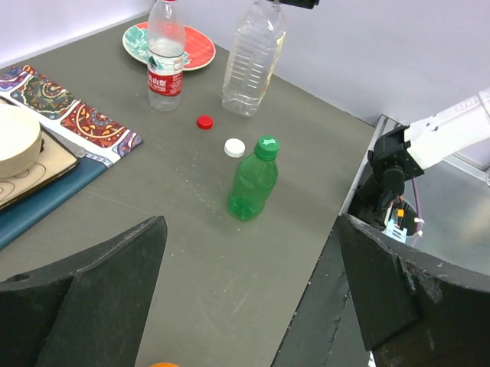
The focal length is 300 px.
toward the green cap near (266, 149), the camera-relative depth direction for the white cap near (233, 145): closer
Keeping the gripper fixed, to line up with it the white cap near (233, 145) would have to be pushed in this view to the right.
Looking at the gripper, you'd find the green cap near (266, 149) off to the right in this shot.
